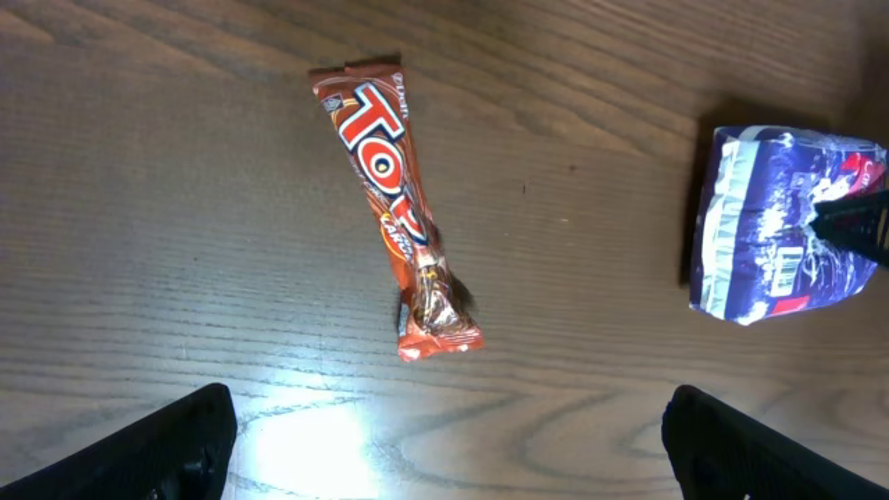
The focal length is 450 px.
<question>Asked which side of the orange packet at (359, 90) the purple packet at (770, 271) is on, which answer would be a lie, left or right?</question>
<answer>left</answer>
<question>If the purple packet at (770, 271) were slid left in the camera's view with the gripper held still, would the two get closer?</question>
<answer>yes</answer>
<question>A curtain is lowered over the photo from its top edge. Which of the orange packet at (359, 90) or the purple packet at (770, 271) gets covered first?</question>
<answer>the orange packet</answer>
